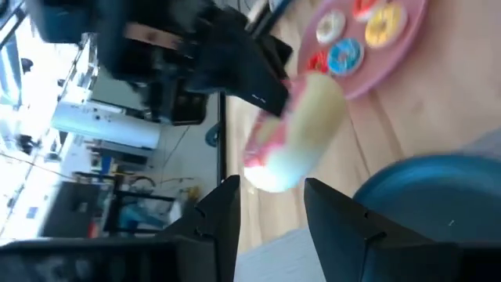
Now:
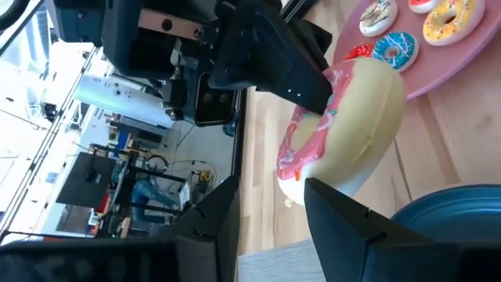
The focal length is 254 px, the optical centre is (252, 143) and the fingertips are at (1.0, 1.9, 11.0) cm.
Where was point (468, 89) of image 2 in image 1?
[404, 81]
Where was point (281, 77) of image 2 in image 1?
[248, 84]
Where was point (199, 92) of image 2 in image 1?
[174, 94]
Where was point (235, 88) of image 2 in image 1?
[207, 91]
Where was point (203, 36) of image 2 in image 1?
[183, 47]
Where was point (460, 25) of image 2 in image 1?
[391, 31]
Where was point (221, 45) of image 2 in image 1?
[199, 56]
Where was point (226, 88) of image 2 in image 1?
[199, 91]
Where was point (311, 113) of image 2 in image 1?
[272, 115]
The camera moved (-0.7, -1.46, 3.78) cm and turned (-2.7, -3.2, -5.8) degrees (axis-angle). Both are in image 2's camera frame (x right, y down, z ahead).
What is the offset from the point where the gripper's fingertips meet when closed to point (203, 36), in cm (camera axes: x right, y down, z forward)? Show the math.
In image 1: (183, 47)
Lens distortion: small
Without the rotation = (183, 47) rotated by (2.7, 3.2, 5.8) degrees = (207, 29)
Parallax in y = 29 − 36 = -7 px, too small to triangulate
Depth by eye ≈ 14.9 cm
Right of the camera = (x − centre x) × depth ÷ focal length = (203 − 252) × 14.9 ÷ 254 = -2.9 cm
Down from the camera = (y − centre y) × depth ÷ focal length = (36 − 143) × 14.9 ÷ 254 = -6.3 cm
Offset = (right, down, depth) − fingertips = (-2.9, -6.3, 14.9) − (1.0, 1.9, 11.0) = (-3.9, -8.2, 3.9) cm
Would the fingertips close on that exact spot? no
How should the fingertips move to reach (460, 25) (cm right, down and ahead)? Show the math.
In image 1: (391, 31)
Lens distortion: small
Without the rotation = (391, 31) rotated by (2.7, 3.2, 5.8) degrees = (425, 29)
Parallax in x = 425 − 460 = -35 px
Pixels from centre = 425 − 252 = 173 px
Depth = (focal length × move right − pixels from centre × move ahead) ÷ parallax = (254 × (-0.7) − 173 × 3.78) ÷ (-35) = (-177.8 − 653.94) ÷ (-35) = -831.74 ÷ (-35) = 23.8 cm
Right of the camera ≈ 19.7 cm
Down from the camera ≈ -11.2 cm
Offset = (right, down, depth) − fingertips = (19.7, -11.2, 23.8) − (1.0, 1.9, 11.0) = (18.7, -13.1, 12.8) cm
Would the fingertips close on that exact spot? no
